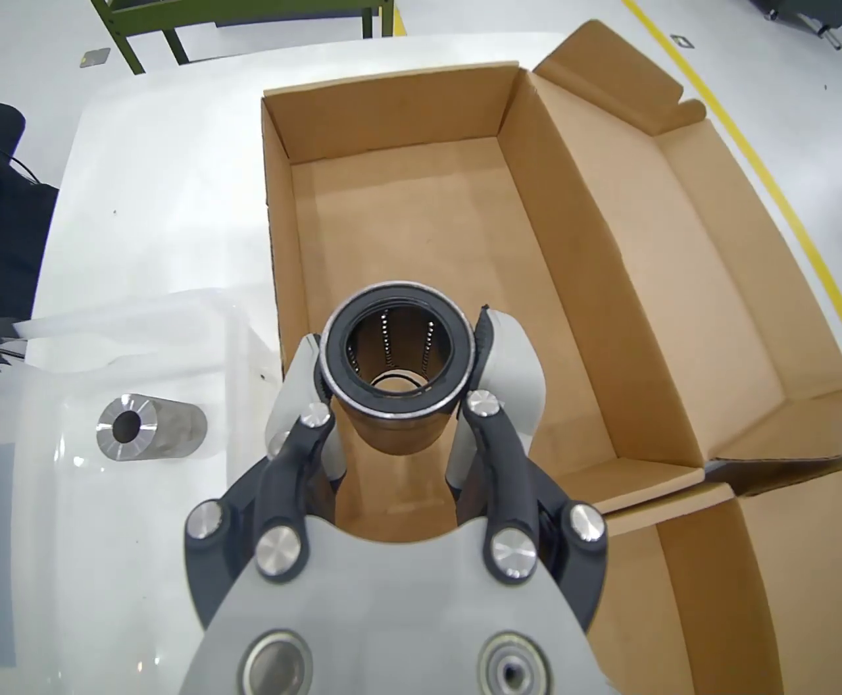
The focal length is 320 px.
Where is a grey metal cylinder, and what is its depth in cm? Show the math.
Location: (139, 428)
Edges: (151, 397), (151, 459)
Apparent size = 459 − 397 = 62 px
Actual size ≈ 3.6 cm
Depth = focal length × actual size / apparent size = 320 × 3.6 / 62 = 18.6 cm
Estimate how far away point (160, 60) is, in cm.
112.9
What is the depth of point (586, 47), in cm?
23.4
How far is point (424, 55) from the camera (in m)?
0.341
